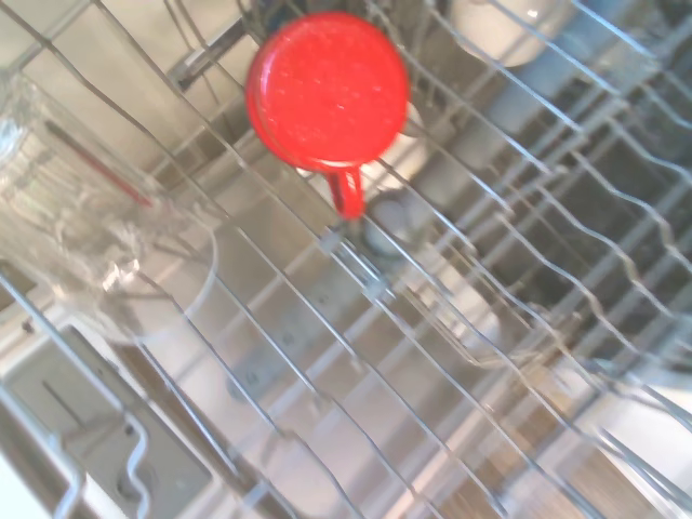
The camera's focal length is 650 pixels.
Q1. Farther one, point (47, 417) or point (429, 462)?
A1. point (429, 462)

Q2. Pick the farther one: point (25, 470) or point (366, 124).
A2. point (25, 470)

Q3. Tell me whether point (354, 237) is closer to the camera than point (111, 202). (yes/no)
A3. no

